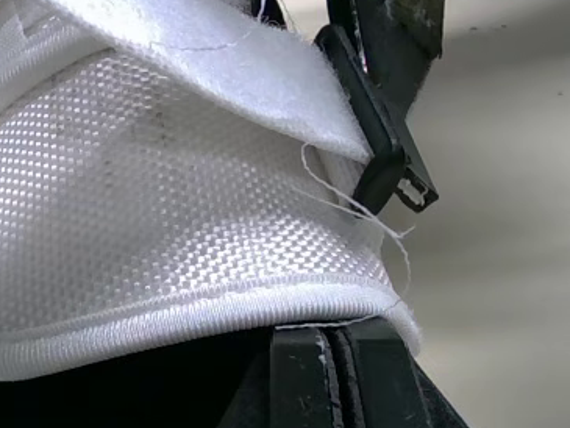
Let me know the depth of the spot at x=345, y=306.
8 cm
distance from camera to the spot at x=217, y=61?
8 cm
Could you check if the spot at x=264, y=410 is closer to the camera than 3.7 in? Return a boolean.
true
